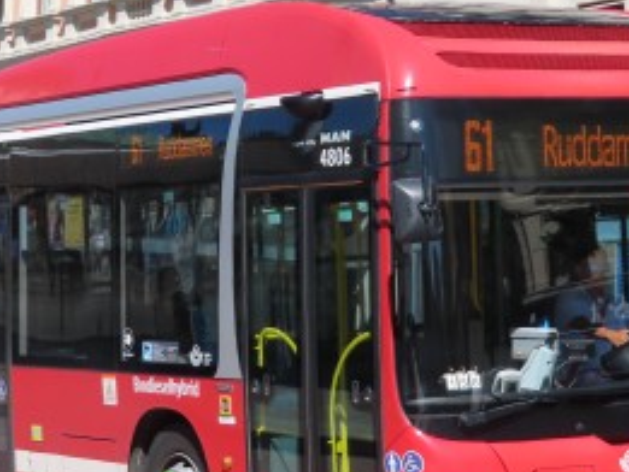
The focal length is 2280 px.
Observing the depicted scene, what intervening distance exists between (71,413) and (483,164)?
13.7 ft

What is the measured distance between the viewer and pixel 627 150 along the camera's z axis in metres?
11.8

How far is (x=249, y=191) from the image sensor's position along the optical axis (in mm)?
12588

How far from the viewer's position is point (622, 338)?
1165cm

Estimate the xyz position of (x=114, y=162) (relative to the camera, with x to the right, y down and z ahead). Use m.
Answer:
(-1.24, -0.45, 14.08)

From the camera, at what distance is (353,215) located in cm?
1169

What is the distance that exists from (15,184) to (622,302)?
5.19 meters

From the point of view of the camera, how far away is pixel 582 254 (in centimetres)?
1159

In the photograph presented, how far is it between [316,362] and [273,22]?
79.8 inches

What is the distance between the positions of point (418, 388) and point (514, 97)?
160cm

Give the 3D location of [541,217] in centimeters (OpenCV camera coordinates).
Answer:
(114, -9, 1151)

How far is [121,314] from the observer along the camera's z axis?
13.9 meters

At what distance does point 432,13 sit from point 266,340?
1986mm

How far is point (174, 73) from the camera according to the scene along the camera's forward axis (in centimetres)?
1361

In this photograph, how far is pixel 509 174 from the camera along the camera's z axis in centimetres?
1148

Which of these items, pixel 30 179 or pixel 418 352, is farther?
pixel 30 179

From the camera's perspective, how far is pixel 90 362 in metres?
14.3

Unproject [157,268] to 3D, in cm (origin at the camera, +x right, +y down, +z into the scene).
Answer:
(-93, 19, 1351)

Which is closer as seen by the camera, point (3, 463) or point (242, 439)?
point (242, 439)

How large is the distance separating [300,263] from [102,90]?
2.90 metres
